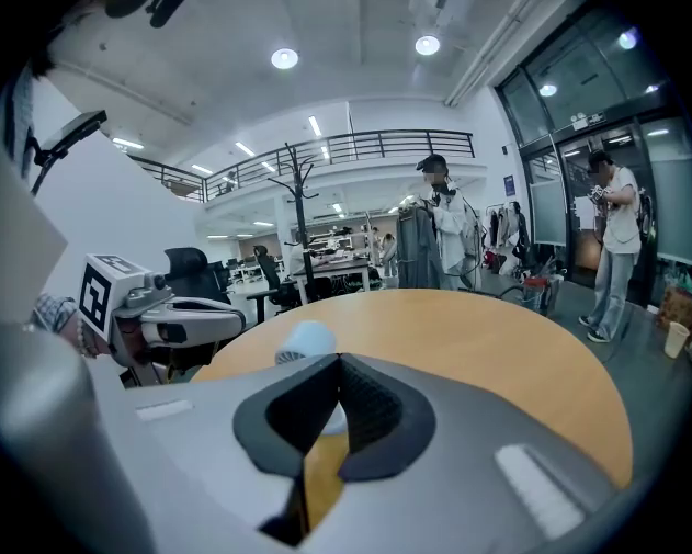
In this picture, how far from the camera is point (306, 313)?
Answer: 64.6 centimetres
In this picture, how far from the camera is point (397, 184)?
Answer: 362.3 centimetres
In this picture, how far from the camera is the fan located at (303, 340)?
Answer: 15.9 centimetres
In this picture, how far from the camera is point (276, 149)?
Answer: 327.0 centimetres
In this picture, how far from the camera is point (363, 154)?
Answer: 322.2 centimetres
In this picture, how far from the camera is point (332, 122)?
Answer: 350.5 centimetres
